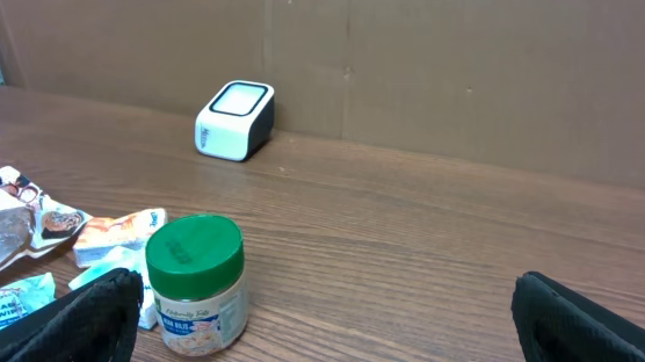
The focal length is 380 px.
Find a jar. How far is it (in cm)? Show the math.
Pixel: (195, 246)
Edge pixels: (154, 289), (244, 280)
Size in pixels = sqrt((244 - 154)^2 + (289 - 280)^2) = 90 px
Physical size: about 5.8 cm
Distance from the camera = focal length * physical size / size in pixels = 380 * 5.8 / 90 = 24.5 cm
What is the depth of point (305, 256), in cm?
37.8
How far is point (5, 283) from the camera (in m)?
0.324
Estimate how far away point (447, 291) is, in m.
0.345
